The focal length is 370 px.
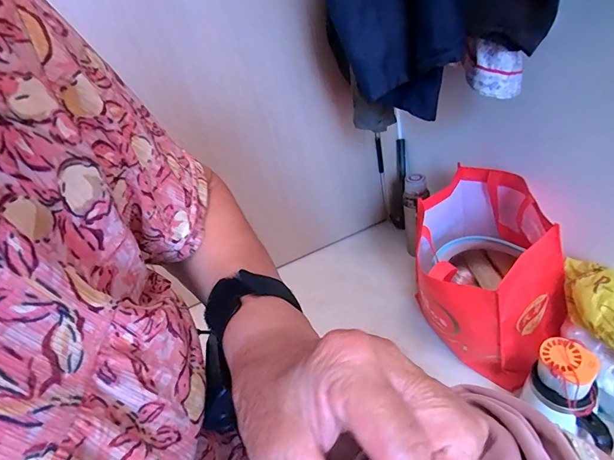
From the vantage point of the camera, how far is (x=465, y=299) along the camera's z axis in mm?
529

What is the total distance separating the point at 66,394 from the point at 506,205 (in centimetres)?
75.6

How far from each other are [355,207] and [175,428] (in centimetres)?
98.8

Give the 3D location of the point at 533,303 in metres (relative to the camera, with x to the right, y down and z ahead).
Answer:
(0.367, 0.119, 0.569)

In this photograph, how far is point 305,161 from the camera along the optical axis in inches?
38.47

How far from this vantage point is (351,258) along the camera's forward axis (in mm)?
1096

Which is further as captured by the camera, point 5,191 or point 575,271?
point 575,271

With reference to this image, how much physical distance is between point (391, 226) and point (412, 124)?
330 millimetres

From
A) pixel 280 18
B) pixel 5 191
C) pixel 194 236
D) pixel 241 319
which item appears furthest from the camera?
pixel 280 18

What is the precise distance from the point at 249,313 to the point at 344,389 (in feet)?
0.309

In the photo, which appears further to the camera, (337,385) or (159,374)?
(159,374)

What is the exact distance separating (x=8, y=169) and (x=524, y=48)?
0.579m

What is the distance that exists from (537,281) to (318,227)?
2.026 ft

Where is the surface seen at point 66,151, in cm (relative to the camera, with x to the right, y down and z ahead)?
(-10.4, -3.5, 17.6)

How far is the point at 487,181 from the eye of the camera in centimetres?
71.8

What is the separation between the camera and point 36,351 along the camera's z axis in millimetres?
136

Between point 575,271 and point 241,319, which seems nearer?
point 241,319

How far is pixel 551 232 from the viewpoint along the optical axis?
20.58 inches

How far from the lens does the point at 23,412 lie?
0.413 ft

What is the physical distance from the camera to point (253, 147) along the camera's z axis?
91.8 centimetres

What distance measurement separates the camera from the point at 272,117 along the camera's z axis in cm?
89.2

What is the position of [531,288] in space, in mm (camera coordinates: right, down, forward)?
(355, 92, 556)

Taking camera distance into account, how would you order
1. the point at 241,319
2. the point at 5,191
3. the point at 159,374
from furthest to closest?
the point at 241,319 → the point at 159,374 → the point at 5,191
